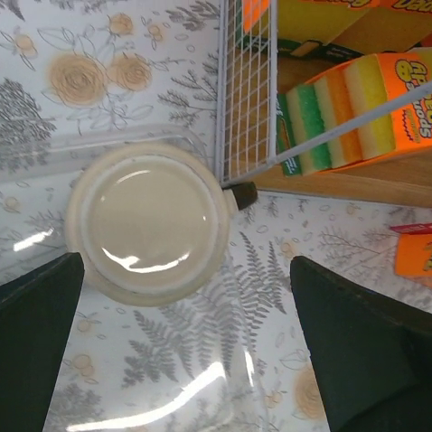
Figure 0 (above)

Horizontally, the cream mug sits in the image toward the left.
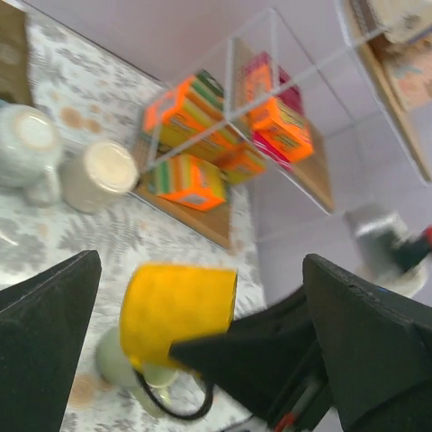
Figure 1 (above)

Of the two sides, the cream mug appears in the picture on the left.
